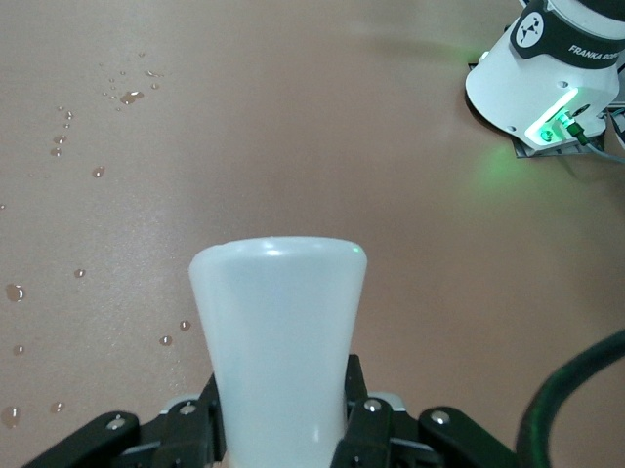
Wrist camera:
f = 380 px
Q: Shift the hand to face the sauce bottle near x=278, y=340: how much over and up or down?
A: 0.1 centimetres left, then 2.9 centimetres up
